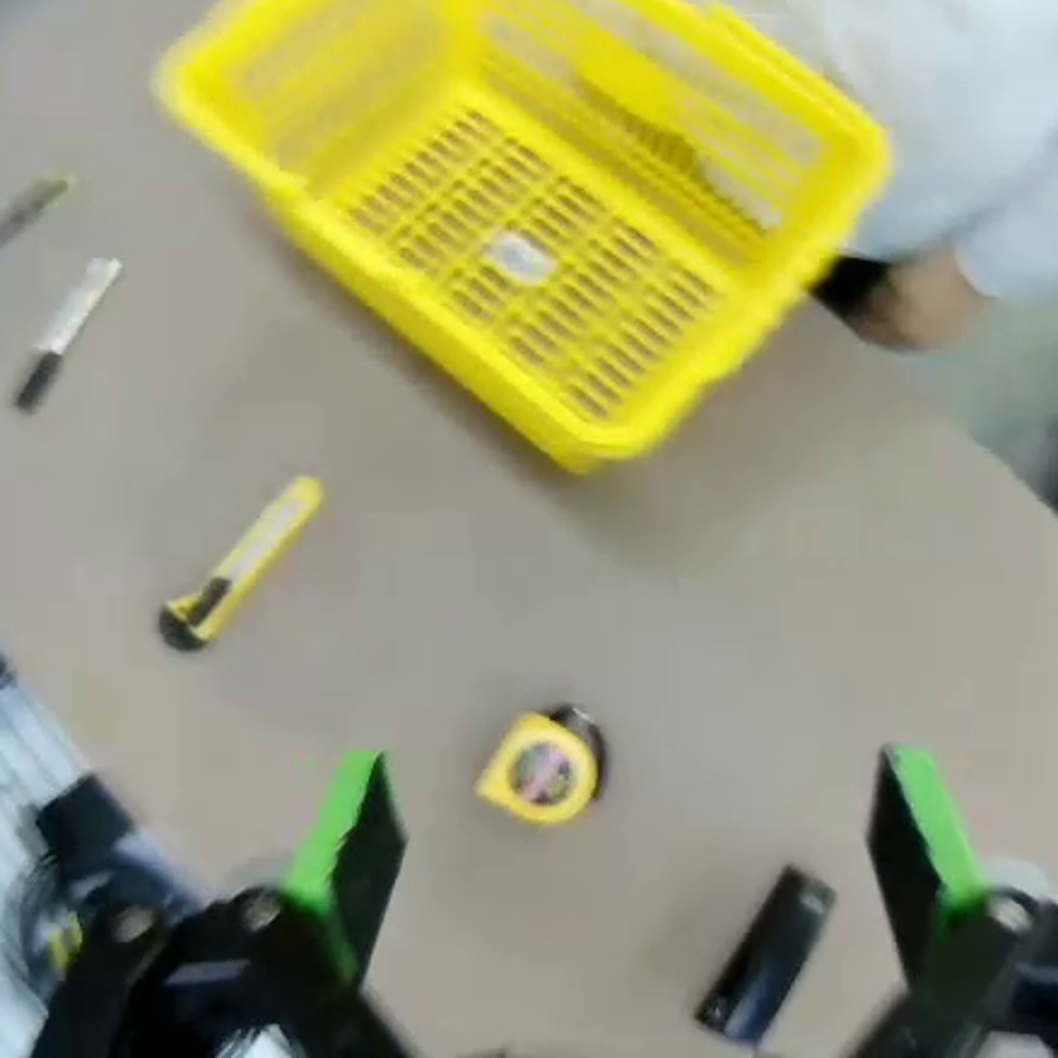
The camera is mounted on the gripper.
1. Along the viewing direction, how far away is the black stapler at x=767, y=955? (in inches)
Maybe 18.6 in.
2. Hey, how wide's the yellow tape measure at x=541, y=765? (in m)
I'd say 0.065 m.
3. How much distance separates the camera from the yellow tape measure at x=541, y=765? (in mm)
It's about 504 mm away.
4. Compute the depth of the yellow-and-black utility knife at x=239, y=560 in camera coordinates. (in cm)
It's roughly 52.4 cm from the lens.
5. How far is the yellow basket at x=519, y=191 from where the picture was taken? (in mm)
The yellow basket at x=519, y=191 sits about 614 mm away.
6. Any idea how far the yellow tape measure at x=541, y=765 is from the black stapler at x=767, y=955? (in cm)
Roughly 18.0 cm.
